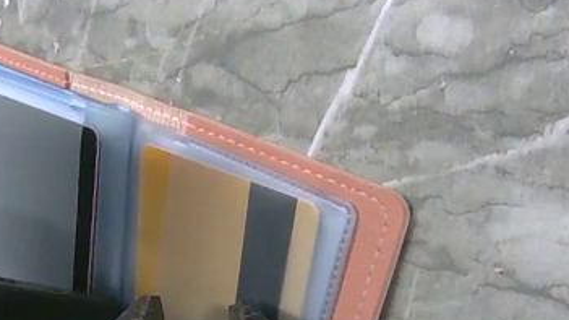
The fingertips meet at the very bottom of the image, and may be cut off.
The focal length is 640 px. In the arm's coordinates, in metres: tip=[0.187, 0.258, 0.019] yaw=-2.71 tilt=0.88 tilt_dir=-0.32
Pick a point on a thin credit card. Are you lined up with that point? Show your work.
Thin credit card: pixel (226, 239)
Going straight down, the gripper lands at: (231, 295)
Offset right in the image ≈ -0.001 m
Offset up in the image ≈ 0.014 m
Image right, in the arm's axes = (cos(yaw), sin(yaw)) = (cos(-2.71), sin(-2.71)) = (-0.908, -0.418)
Image up, in the arm's axes = (-sin(yaw), cos(yaw)) = (0.418, -0.908)
Move = offset right × image right + offset up × image up = -0.001 × (-0.908, -0.418) + 0.014 × (0.418, -0.908) = (0.007, -0.012) m
Target = tip + move = (0.187, 0.258) + (0.007, -0.012) = (0.194, 0.246) m
Length of the move = √(0.007² + (-0.012)²) = 0.014 m
Lined up (within 0.02 m)? 0.014 < 0.02, so yes
